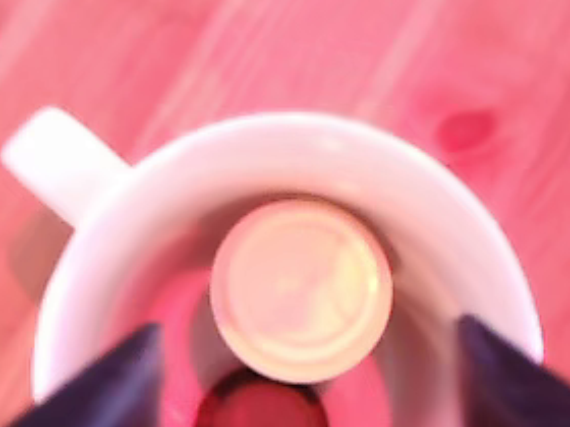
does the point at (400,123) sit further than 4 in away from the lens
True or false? true
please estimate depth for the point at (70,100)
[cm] around 23.8 cm
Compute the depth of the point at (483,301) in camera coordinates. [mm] around 164 mm
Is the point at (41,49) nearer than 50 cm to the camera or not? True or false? true
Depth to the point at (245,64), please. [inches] around 9.5 in
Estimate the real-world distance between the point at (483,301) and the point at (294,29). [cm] around 10.9 cm
